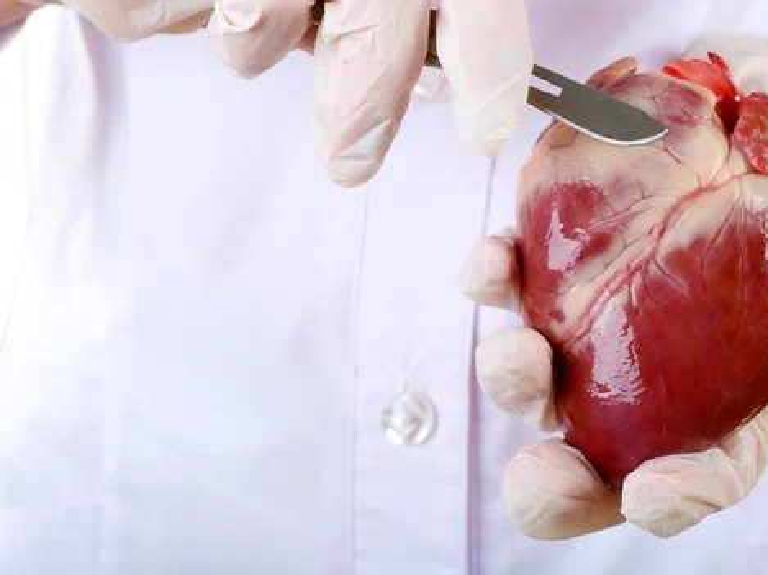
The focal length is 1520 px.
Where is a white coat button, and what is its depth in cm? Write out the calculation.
Location: (410, 418)
Edges: (390, 439), (428, 395)
Apparent size = sqrt((428 - 390)^2 + (439 - 395)^2) = 58 px
Actual size: about 1.8 cm
Depth = focal length * actual size / apparent size = 1520 * 1.8 / 58 = 47.2 cm
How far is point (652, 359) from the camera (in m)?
0.365
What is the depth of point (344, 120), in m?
0.376
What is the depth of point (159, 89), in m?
0.481
